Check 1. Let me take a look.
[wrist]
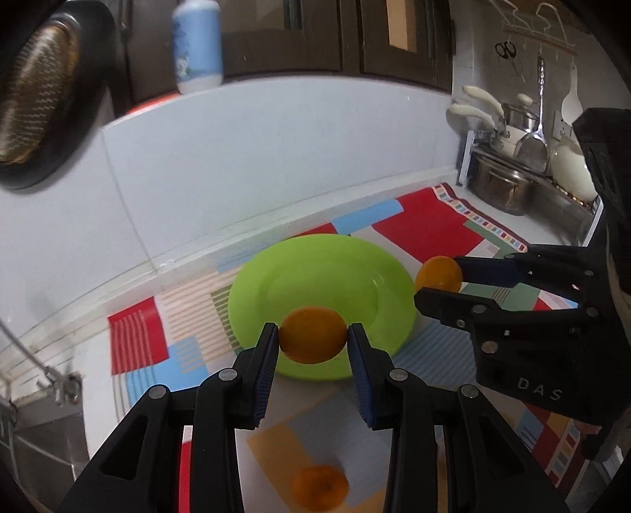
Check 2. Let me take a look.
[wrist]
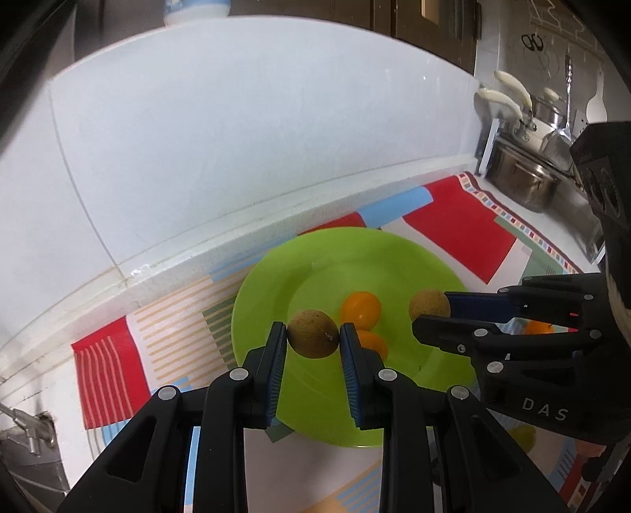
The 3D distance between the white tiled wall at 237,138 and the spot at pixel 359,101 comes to 14.3 centimetres.
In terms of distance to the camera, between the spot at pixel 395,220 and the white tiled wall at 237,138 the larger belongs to the spot at pixel 395,220.
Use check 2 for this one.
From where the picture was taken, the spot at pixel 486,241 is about 29.5 centimetres away.
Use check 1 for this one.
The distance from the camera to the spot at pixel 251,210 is 32.4 centimetres.
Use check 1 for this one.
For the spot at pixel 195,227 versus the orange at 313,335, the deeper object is the spot at pixel 195,227.
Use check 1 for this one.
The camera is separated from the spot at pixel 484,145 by 44.8 centimetres.
